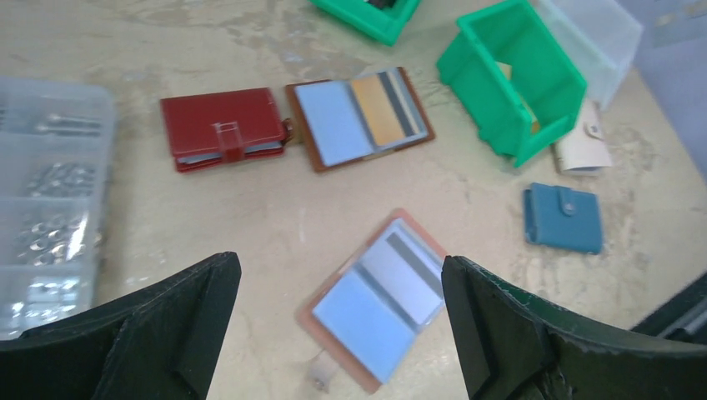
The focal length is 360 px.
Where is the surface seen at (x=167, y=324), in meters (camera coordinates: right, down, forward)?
(-0.050, 0.032, 0.092)

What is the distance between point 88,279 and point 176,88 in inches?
7.92

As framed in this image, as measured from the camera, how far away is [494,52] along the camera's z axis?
1.639 ft

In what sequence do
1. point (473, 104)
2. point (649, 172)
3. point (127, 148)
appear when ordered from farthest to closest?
point (649, 172)
point (473, 104)
point (127, 148)

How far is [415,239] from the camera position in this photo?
376 mm

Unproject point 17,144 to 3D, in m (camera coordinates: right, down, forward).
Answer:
(-0.268, -0.046, 0.278)

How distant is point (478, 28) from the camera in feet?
1.42

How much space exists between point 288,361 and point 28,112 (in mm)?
301

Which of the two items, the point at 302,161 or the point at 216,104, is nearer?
the point at 216,104

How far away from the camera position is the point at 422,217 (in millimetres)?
407

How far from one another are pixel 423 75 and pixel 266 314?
346 millimetres

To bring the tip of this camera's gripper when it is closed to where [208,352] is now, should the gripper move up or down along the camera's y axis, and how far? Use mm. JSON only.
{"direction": "down", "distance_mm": 25}

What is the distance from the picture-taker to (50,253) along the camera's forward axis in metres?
0.27

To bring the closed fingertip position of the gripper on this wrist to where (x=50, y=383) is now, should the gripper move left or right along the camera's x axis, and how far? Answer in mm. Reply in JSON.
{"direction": "left", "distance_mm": 42}

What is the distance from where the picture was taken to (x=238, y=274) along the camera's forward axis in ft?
0.49

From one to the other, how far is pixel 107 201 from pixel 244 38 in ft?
0.74

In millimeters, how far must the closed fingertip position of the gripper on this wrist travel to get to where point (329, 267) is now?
218

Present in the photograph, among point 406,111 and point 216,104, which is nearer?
point 216,104

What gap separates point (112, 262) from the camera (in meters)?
0.31

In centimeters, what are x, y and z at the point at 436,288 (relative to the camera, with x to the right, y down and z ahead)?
(8.0, 8.8, 36.8)

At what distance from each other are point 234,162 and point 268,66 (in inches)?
4.88

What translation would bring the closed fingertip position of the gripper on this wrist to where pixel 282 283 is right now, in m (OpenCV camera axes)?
(-0.066, 0.053, 0.195)

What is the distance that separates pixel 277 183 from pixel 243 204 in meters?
0.04

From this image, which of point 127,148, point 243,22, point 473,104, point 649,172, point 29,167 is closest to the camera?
point 29,167

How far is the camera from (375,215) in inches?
15.40

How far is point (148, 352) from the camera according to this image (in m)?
0.08

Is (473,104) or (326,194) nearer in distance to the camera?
(326,194)
